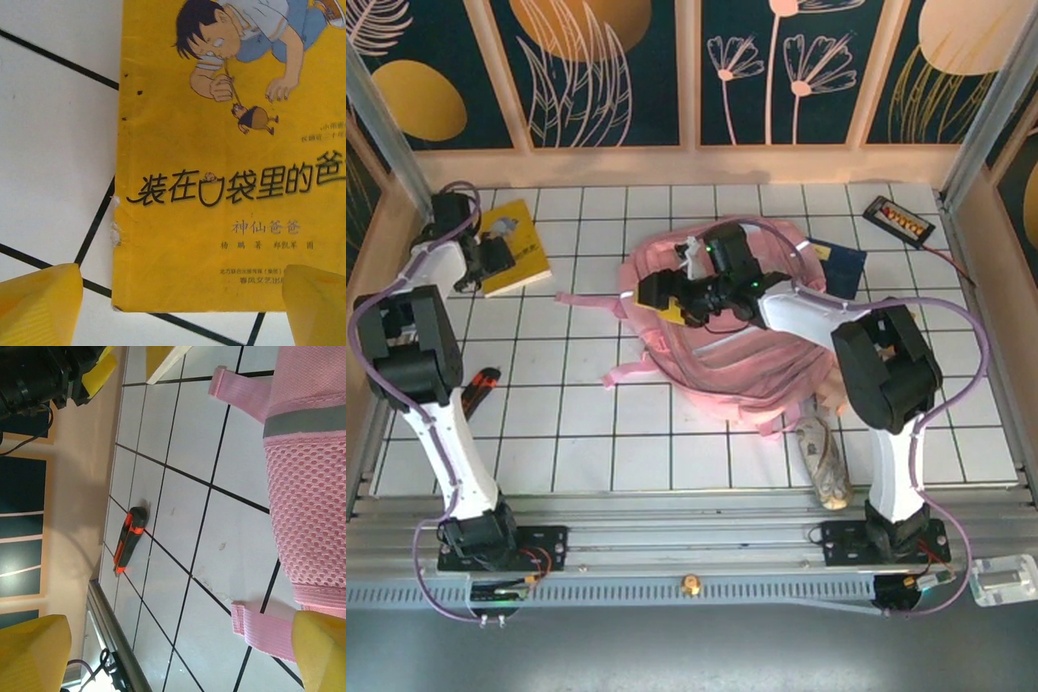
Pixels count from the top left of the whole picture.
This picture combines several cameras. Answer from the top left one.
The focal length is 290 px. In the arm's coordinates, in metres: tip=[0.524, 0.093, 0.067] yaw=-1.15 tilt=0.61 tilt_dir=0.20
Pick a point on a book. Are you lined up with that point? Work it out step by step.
Book: at (250, 158)
Spot straight below the gripper: (168, 258)
Error right in the image ≈ 0.041 m
Error up in the image ≈ 0.047 m
Image right, in the arm's axes = (cos(yaw), sin(yaw)) = (cos(-1.15), sin(-1.15)) = (0.408, -0.913)
Image up, in the arm's axes = (-sin(yaw), cos(yaw)) = (0.913, 0.408)
Move = error right × image right + error up × image up = 0.041 × (0.408, -0.913) + 0.047 × (0.913, 0.408) = (0.060, -0.018) m
New position = tip + move = (0.524, 0.093) + (0.060, -0.018) = (0.584, 0.075) m
Distance to move = √(0.060² + (-0.018)²) = 0.063 m
Lined up (within 0.02 m)? 0.063 ≥ 0.02, so no
